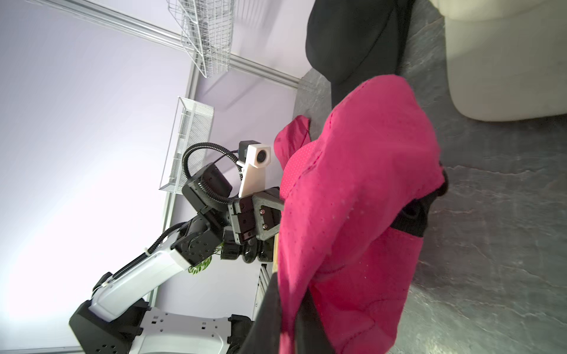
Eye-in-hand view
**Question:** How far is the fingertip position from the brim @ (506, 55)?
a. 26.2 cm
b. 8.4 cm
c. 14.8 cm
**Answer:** a. 26.2 cm

